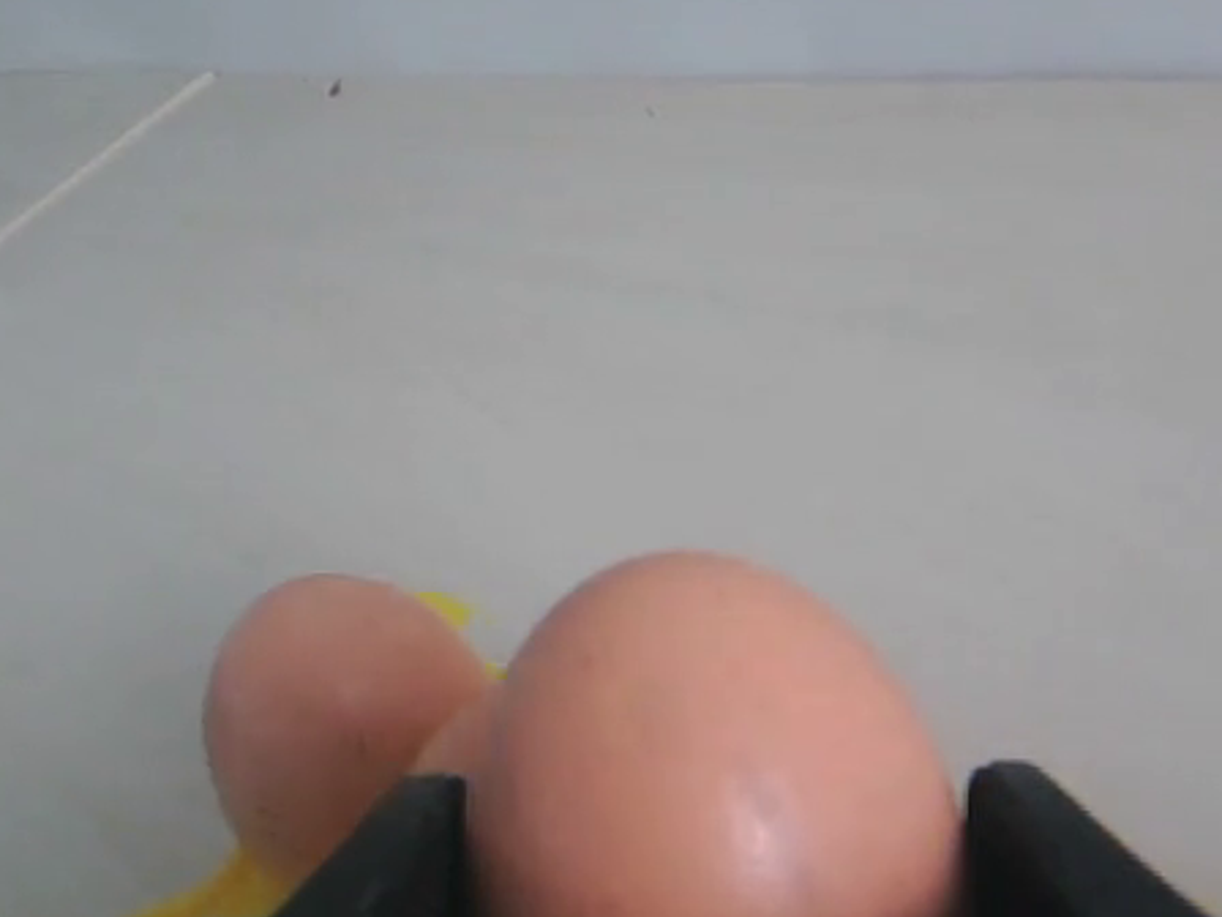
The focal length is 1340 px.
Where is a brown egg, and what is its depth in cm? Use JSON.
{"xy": [713, 809], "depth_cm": 9.9}
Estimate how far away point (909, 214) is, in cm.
33.8
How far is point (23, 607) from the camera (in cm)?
36.9
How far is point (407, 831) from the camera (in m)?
0.10
